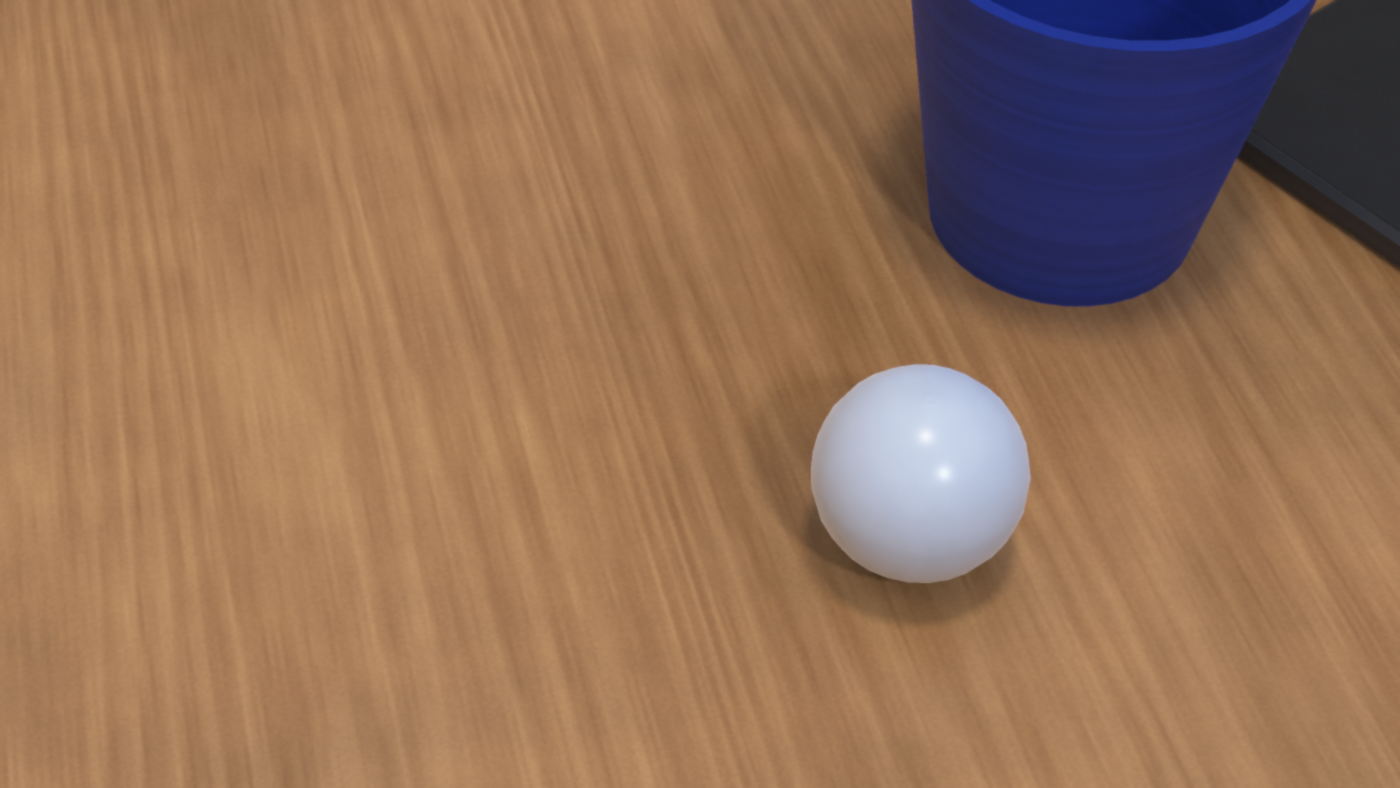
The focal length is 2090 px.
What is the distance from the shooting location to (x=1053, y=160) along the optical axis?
1.322ft

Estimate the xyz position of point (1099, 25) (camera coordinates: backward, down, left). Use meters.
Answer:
(-0.458, -0.081, -0.087)

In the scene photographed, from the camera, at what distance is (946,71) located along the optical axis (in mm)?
406

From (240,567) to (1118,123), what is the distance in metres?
0.18

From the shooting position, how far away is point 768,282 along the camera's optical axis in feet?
1.45

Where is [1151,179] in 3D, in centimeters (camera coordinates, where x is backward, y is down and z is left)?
(-40.6, -4.2, -8.8)

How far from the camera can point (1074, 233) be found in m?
0.42

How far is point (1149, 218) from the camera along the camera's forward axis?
41.7 cm

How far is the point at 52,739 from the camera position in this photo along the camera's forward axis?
0.36 metres

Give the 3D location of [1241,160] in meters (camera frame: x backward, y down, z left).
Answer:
(-0.472, -0.053, -0.122)

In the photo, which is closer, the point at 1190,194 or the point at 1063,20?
the point at 1190,194

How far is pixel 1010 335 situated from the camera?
0.43 m

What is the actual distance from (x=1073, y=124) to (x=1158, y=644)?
9.8 centimetres

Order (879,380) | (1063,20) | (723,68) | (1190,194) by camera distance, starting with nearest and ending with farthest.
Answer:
1. (879,380)
2. (1190,194)
3. (1063,20)
4. (723,68)

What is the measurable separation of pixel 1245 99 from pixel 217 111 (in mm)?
229

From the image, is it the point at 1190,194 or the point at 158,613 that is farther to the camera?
the point at 1190,194

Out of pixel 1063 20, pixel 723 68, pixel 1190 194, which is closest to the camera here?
pixel 1190 194

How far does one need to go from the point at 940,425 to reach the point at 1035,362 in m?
0.07

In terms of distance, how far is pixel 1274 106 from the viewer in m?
0.47

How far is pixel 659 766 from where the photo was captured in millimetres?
362

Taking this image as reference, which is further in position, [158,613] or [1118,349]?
[1118,349]

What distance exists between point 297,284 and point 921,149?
0.14 meters

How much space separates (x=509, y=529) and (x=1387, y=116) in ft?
0.73
